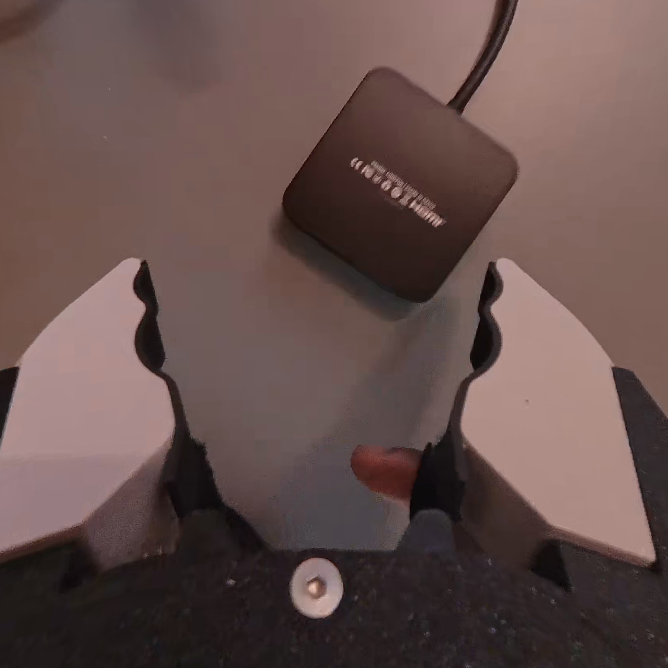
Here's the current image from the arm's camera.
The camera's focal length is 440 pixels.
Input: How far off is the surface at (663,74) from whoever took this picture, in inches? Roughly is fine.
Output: Approx. 6 in
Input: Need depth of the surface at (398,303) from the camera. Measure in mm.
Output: Approx. 161 mm
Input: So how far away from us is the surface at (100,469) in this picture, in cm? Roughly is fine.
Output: Approx. 7 cm
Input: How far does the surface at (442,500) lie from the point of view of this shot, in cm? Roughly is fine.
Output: Approx. 11 cm
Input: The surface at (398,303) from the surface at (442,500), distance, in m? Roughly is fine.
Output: Approx. 0.07 m
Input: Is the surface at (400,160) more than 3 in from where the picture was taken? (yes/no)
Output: Yes
